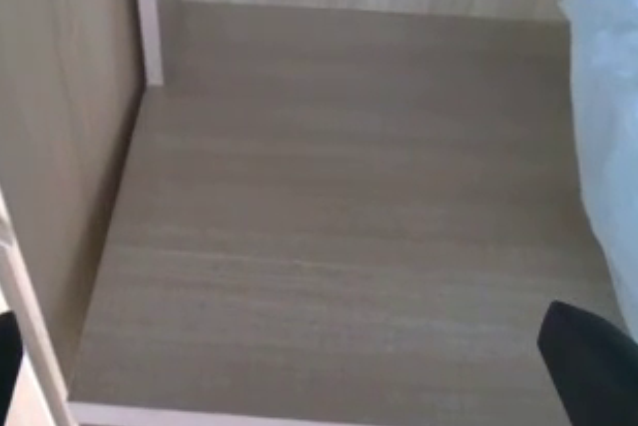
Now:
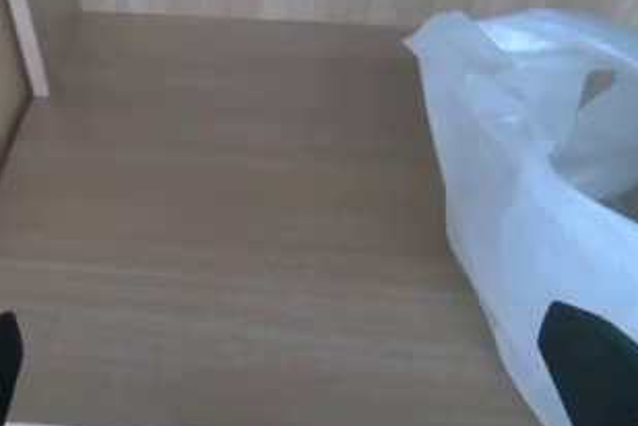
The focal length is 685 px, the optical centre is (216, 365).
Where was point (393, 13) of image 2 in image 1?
[497, 5]
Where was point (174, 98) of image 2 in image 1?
[287, 88]
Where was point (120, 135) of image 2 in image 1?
[239, 125]
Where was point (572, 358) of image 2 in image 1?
on the gripper
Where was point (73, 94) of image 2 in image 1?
[185, 83]
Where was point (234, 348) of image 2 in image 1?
[384, 337]
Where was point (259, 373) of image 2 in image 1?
[412, 361]
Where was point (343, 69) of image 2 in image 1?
[450, 60]
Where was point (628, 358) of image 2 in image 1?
on the gripper
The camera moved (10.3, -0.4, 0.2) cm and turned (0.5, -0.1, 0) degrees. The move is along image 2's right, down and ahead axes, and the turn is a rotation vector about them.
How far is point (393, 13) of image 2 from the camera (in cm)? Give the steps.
In image 1: (497, 5)
Lens distortion: small
Without the rotation = (497, 5) rotated by (-0.5, 0.1, 0) degrees = (497, 12)
Parallax in x = 497 - 393 = 104 px
Pixels from centre = 497 - 216 = 281 px
Depth = (focal length * move right - pixels from centre * move ahead) / parallax = (685 * 10.3 - 281 * 0.2) / 104 = (7055.5 - 56.2) / 104 = 6999.3 / 104 = 67.3 cm
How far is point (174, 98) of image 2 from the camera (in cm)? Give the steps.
In image 1: (287, 88)
Lens distortion: small
Without the rotation = (287, 88) rotated by (-0.5, 0.1, 0) degrees = (288, 95)
Parallax in x = 288 - 174 = 114 px
Pixels from centre = 288 - 216 = 72 px
Depth = (focal length * move right - pixels from centre * move ahead) / parallax = (685 * 10.3 - 72 * 0.2) / 114 = (7055.5 - 14.4) / 114 = 7041.1 / 114 = 61.8 cm
